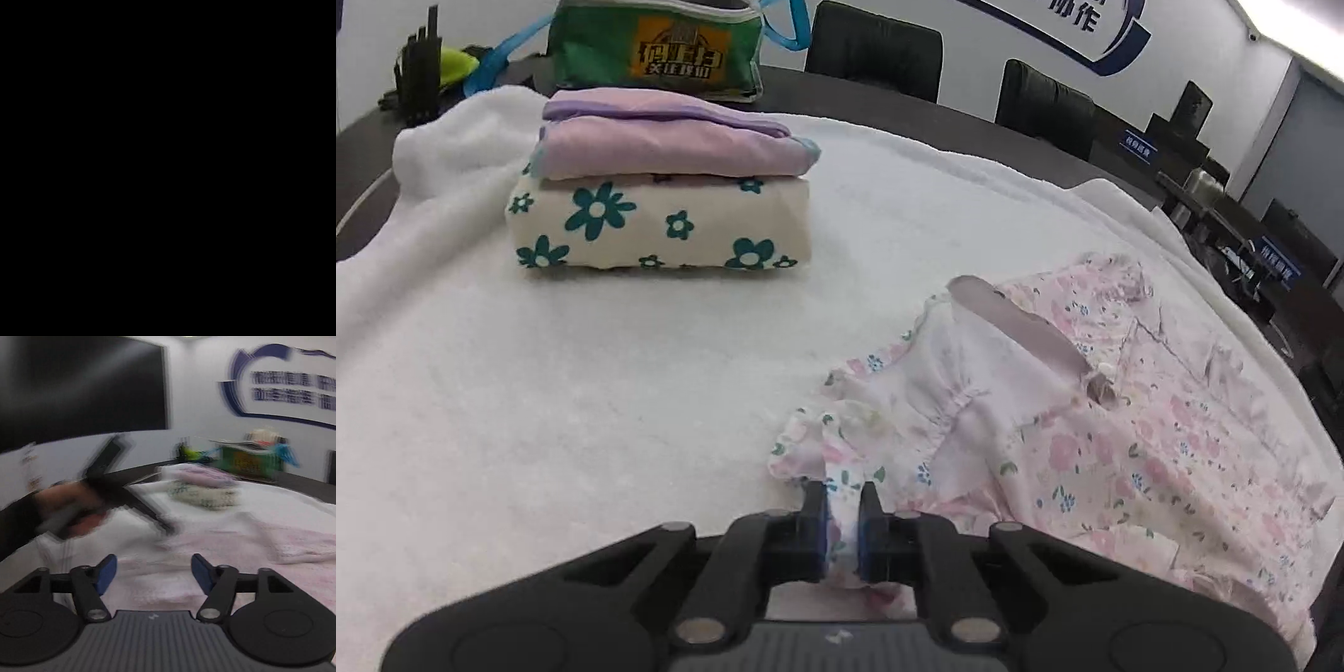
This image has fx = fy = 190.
Q: How much extra distance from the camera does the spot at [77, 527] have compared with the spot at [87, 619]?
A: 19.7 centimeters
Q: what is distance between the spot at [77, 527] and the large dark screen at [75, 392]
A: 203.3 centimeters
Q: Relative to the camera, is the large dark screen at [75, 392] farther off than the spot at [127, 454]?
A: No
Q: Identify the one closer to the camera: the spot at [126, 593] or the spot at [303, 489].
A: The spot at [126, 593]
Q: What distance is the spot at [243, 392] from the camera at?
A: 225.9 centimeters
Q: What is the depth value of the spot at [57, 424]?
A: 159.6 centimeters
